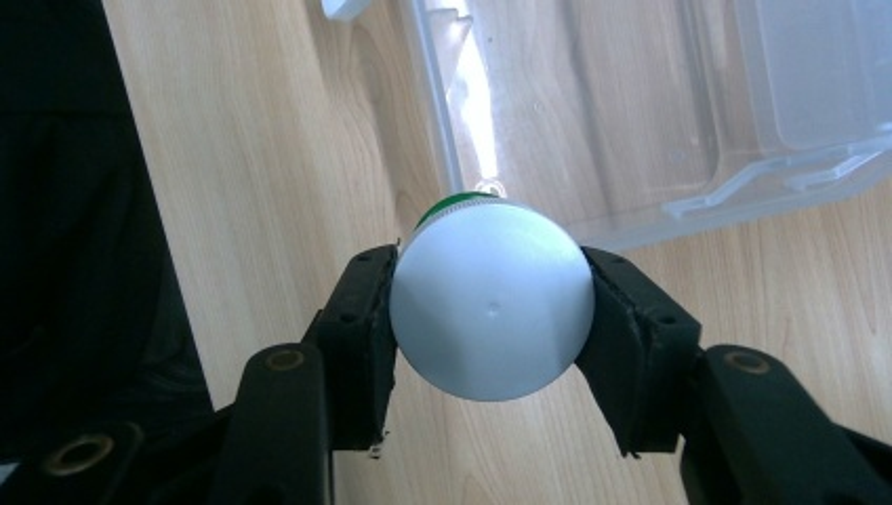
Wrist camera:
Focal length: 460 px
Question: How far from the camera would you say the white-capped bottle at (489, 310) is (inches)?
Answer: approximately 3.3in

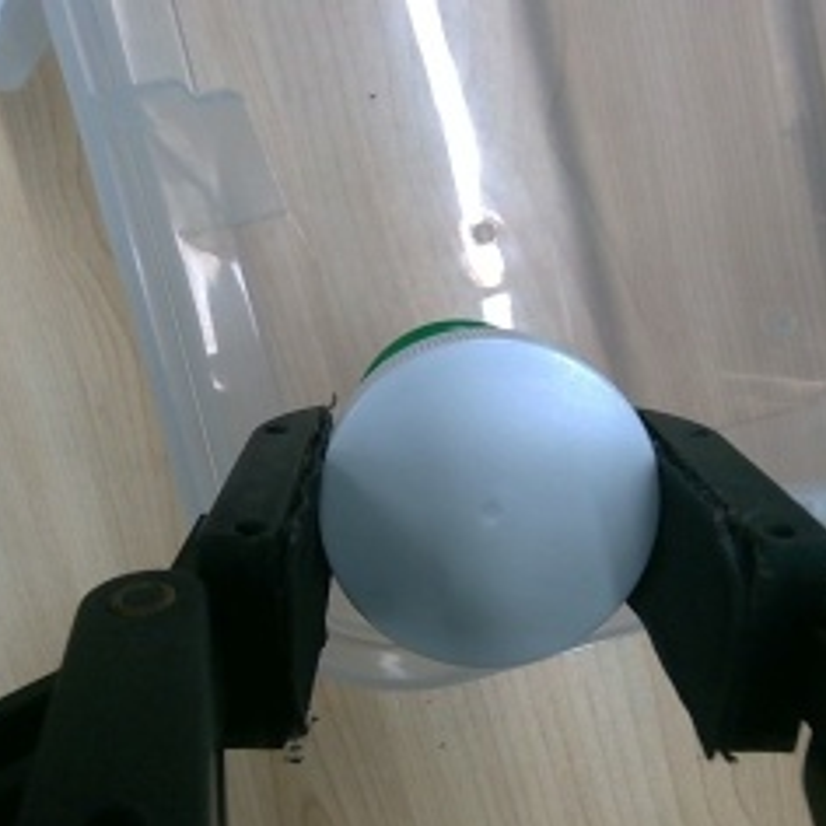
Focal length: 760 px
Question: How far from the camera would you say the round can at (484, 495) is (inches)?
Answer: approximately 3.3in

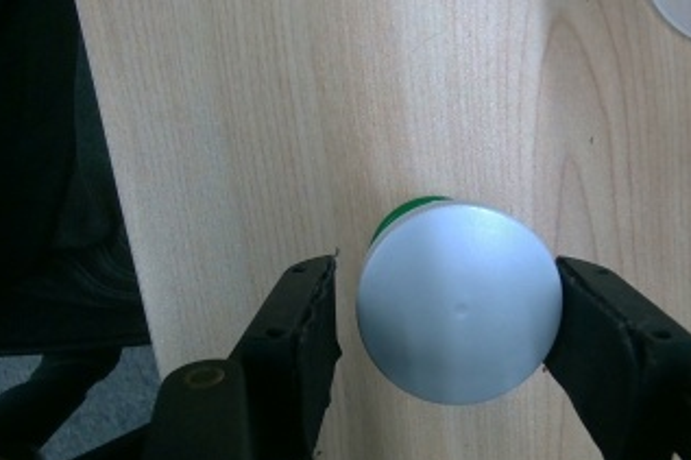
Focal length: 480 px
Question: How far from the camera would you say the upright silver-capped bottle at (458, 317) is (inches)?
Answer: approximately 3.3in

